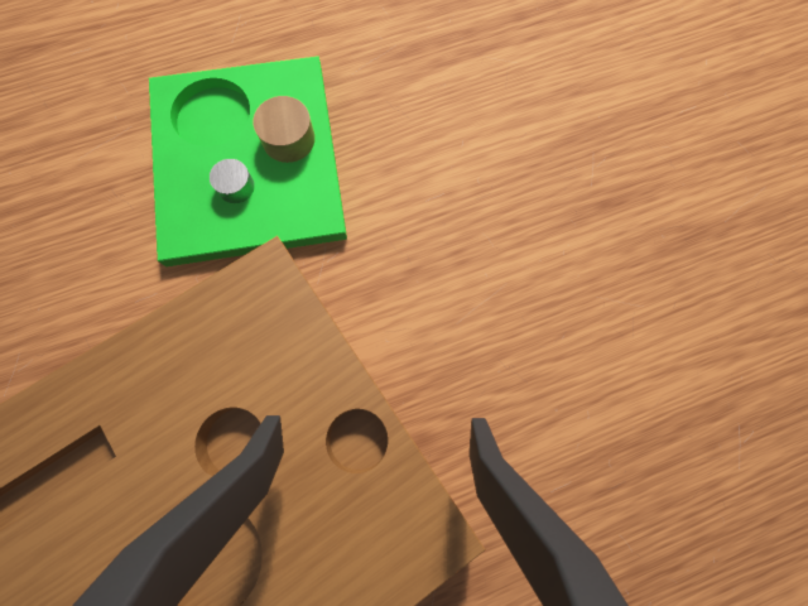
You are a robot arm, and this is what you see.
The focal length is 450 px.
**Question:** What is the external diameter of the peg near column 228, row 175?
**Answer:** 1.8 cm

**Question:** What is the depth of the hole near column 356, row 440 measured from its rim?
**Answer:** 1.2 cm

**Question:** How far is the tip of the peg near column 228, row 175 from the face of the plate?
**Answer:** 1.1 cm

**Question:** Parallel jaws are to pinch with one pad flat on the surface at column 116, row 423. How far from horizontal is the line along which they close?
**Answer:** 90°

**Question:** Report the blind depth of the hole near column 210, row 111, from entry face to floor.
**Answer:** 0.8 cm

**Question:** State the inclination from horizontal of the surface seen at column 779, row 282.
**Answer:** 0°

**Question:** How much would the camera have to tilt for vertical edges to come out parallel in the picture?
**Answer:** 76°

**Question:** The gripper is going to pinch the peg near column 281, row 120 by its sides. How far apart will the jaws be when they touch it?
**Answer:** 2.7 cm

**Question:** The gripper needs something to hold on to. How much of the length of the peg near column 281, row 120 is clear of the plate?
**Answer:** 1.5 cm

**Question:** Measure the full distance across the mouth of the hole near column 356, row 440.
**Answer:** 2.4 cm

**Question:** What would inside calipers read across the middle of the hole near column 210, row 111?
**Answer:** 4.1 cm

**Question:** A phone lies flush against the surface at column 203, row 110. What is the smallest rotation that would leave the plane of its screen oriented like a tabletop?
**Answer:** 0°

